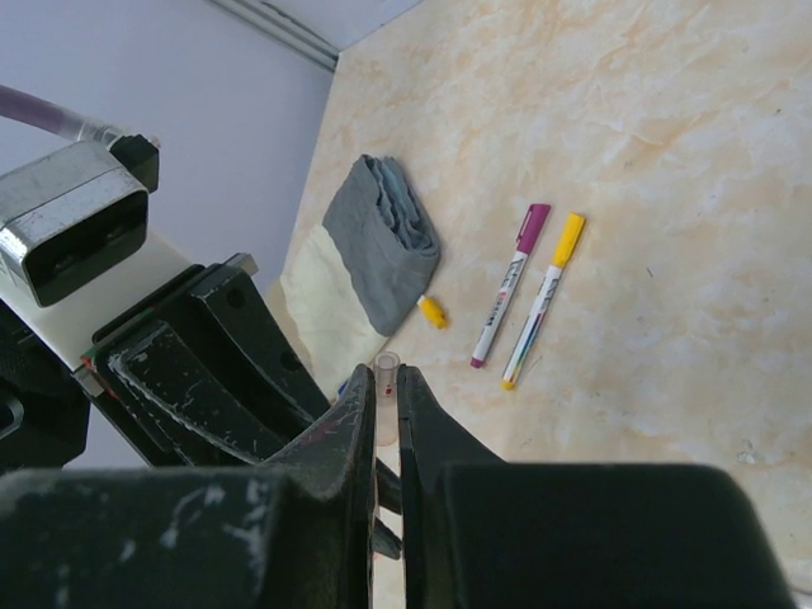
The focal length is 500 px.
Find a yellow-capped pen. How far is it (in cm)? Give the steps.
Pixel: (574, 227)
Edge pixels: (506, 390), (578, 215)
Apparent span = sqrt((578 - 506)^2 + (390 - 215)^2) = 189 px
Actual span ≈ 13.9 cm
Depth = focal length * actual span / apparent span = 500 * 13.9 / 189 = 36.8 cm
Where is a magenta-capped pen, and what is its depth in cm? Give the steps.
Pixel: (537, 215)
Edge pixels: (473, 366), (541, 205)
Apparent span = sqrt((541 - 473)^2 + (366 - 205)^2) = 175 px
Actual span ≈ 13.8 cm
Depth = focal length * actual span / apparent span = 500 * 13.8 / 175 = 39.4 cm
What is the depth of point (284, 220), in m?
0.842
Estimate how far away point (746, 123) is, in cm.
28.9
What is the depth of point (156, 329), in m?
0.169
